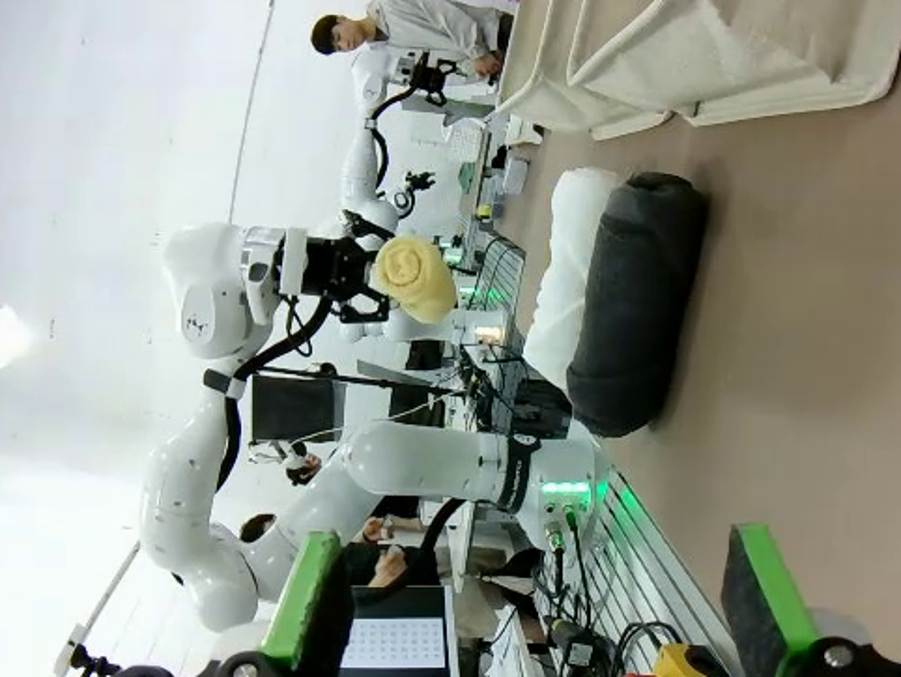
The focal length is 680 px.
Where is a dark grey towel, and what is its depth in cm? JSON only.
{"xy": [653, 223], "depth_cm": 48.6}
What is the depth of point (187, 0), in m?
3.499
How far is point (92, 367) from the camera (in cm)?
384.2
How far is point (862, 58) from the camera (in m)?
0.307
